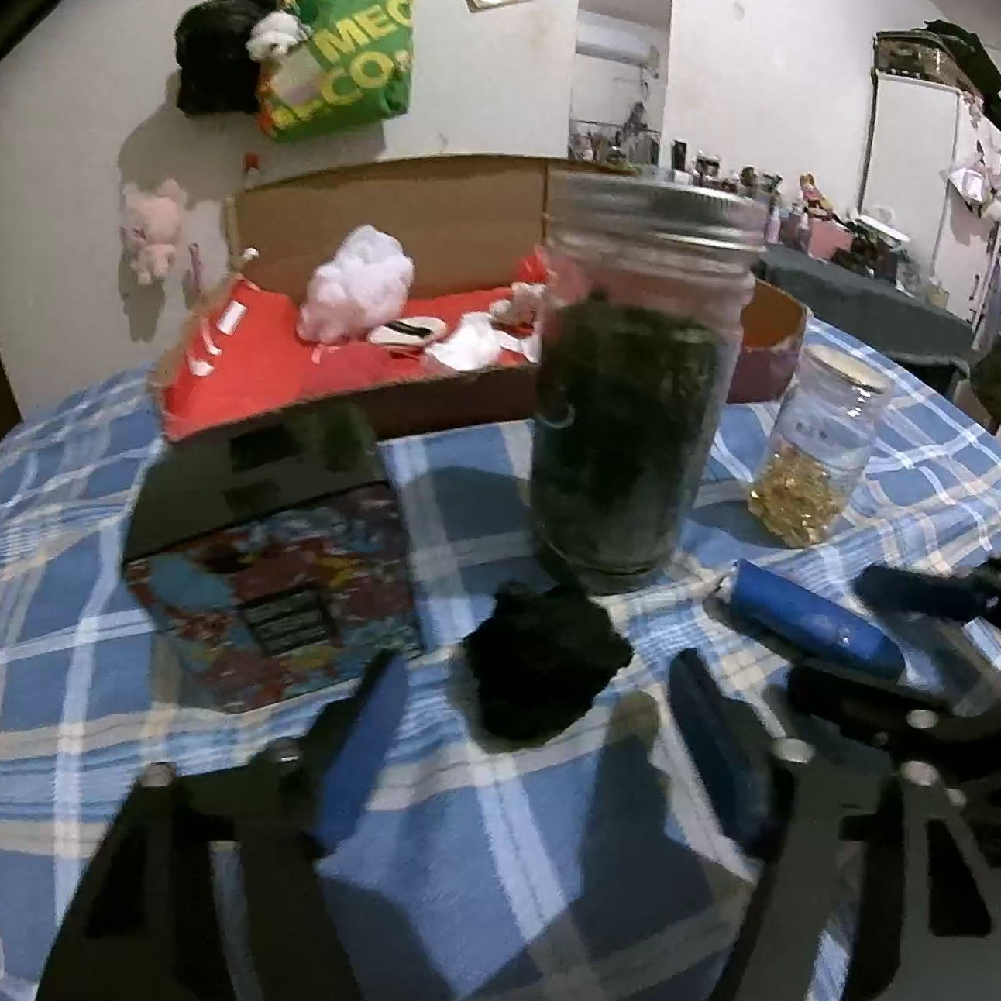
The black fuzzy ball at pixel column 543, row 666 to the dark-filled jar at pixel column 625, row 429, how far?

about 6 centimetres

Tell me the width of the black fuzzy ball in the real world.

about 4 centimetres

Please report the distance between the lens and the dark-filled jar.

about 12 centimetres

